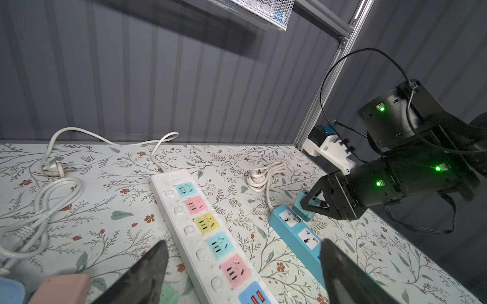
If a finger tracing straight across the picture must touch the white power strip seen at (227,281) before the teal plug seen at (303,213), does it start from the right or left? -> left
Which has less clearance from the photo's top edge, the white power strip seen at (227,281) or the teal plug? -> the teal plug
Which of the white power strip seen at (227,281) or the teal plug could be slid left, as the camera sees it, without getting any closer to the other? -> the white power strip
